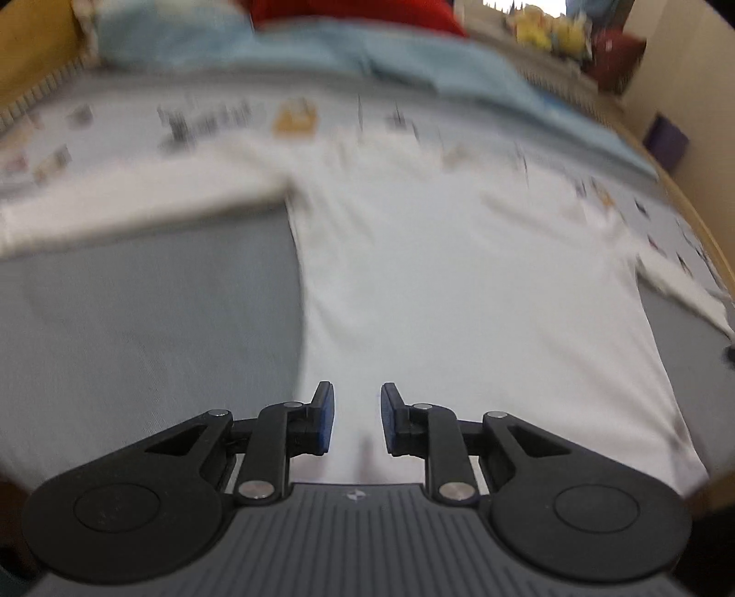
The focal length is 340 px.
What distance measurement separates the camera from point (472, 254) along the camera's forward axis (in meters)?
0.357

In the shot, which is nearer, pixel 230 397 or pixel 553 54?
pixel 230 397

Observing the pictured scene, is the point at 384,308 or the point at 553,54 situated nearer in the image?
the point at 384,308

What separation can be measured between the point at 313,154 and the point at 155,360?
32.1cm

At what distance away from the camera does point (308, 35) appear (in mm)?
610

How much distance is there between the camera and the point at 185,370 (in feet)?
0.757

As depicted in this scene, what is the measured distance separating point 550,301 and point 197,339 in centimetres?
35.1

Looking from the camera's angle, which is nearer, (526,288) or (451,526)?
(451,526)

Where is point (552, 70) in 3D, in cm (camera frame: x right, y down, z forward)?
(80.9, -101.3, 100.6)

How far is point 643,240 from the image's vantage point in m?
0.500

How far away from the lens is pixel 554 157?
0.594 metres

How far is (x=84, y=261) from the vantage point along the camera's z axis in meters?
0.262

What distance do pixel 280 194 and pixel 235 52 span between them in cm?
56.3

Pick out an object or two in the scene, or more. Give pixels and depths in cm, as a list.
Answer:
- grey bed cover [152, 331]: 24.2 cm
- light blue blanket [368, 51]: 60.6 cm
- white long-sleeved shirt [460, 299]: 31.7 cm

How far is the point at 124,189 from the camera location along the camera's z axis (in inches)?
12.80

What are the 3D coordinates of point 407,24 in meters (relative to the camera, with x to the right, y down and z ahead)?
(0.111, -0.677, 0.592)

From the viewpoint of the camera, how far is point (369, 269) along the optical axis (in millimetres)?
318

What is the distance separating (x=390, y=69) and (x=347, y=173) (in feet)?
1.427
